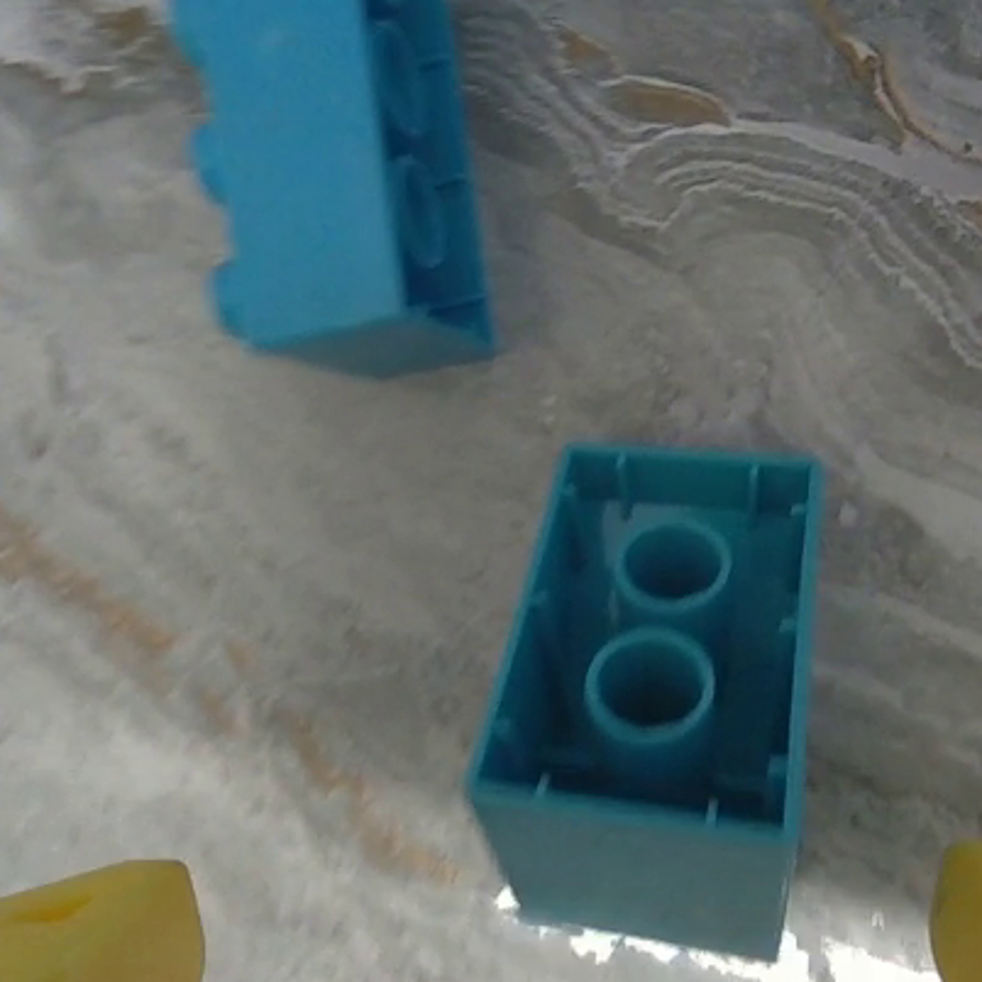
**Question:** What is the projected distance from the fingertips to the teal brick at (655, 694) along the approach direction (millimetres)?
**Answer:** 20 mm

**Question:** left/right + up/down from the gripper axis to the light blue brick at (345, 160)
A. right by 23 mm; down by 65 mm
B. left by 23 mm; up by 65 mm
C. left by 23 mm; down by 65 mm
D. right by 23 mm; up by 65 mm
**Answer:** B. left by 23 mm; up by 65 mm

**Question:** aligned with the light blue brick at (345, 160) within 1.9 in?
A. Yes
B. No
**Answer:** B. No

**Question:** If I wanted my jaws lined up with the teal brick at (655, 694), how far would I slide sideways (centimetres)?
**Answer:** right by 1.0 cm

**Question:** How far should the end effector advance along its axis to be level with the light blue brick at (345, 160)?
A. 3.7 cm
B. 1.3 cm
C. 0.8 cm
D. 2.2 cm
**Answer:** A. 3.7 cm

